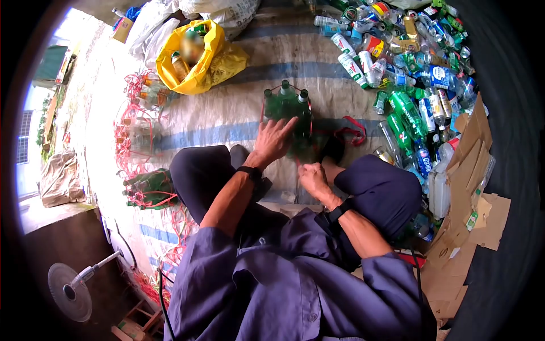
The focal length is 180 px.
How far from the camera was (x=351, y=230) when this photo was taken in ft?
1.20

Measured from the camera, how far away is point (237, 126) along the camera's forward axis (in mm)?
795

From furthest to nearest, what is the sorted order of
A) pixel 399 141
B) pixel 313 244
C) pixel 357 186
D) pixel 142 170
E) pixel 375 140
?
1. pixel 142 170
2. pixel 375 140
3. pixel 399 141
4. pixel 357 186
5. pixel 313 244

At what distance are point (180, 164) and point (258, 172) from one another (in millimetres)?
192

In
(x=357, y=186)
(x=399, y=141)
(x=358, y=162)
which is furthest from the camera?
(x=399, y=141)

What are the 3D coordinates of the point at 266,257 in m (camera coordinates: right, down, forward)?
(-0.034, 0.164, 0.304)

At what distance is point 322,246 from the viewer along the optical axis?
391 mm

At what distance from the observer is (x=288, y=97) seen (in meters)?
0.61

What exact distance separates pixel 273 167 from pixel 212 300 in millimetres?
662

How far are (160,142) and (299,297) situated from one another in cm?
105.4

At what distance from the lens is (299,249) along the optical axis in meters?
0.38

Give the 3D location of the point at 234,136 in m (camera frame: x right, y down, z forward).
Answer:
(-0.238, -0.162, 0.800)

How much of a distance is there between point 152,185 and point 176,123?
1.202 feet

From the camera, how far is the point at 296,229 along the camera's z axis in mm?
415

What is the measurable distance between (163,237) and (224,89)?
99.9cm

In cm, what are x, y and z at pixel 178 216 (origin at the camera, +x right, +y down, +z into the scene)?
(-62.4, 26.9, 87.5)

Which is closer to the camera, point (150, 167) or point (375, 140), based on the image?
point (375, 140)

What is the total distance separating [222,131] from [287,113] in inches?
13.97

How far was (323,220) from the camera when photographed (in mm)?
423

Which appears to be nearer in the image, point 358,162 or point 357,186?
point 357,186

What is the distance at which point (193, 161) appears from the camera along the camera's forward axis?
350 mm

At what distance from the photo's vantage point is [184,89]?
1.952ft

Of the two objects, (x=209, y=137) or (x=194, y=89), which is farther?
(x=209, y=137)
